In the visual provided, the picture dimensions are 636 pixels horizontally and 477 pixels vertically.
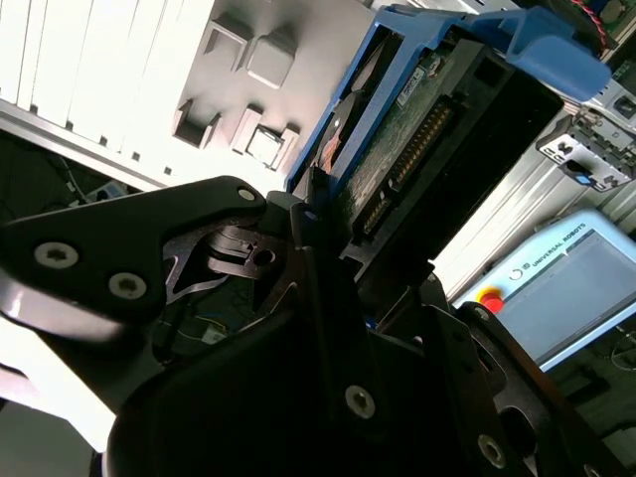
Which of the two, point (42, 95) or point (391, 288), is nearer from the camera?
point (391, 288)

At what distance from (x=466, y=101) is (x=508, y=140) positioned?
14mm

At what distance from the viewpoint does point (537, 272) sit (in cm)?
53.2

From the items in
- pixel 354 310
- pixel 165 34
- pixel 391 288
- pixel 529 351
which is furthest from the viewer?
pixel 529 351

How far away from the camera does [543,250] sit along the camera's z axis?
0.51m

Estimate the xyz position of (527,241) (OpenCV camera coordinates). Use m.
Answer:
(0.277, 0.007, 0.514)

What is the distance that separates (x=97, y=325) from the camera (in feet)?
0.21

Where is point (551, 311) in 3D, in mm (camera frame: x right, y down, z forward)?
(343, 110, 570)

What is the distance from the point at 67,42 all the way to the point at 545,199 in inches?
23.39

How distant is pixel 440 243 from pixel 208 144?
398 millimetres

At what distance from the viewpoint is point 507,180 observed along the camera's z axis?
0.50 metres

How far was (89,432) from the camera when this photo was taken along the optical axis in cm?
6.8

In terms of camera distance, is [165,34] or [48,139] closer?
[165,34]

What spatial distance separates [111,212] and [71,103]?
457mm

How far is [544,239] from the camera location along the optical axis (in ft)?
1.66

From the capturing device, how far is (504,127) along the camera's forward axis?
95mm

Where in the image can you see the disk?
[417, 129]

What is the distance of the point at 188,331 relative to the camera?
176.9cm
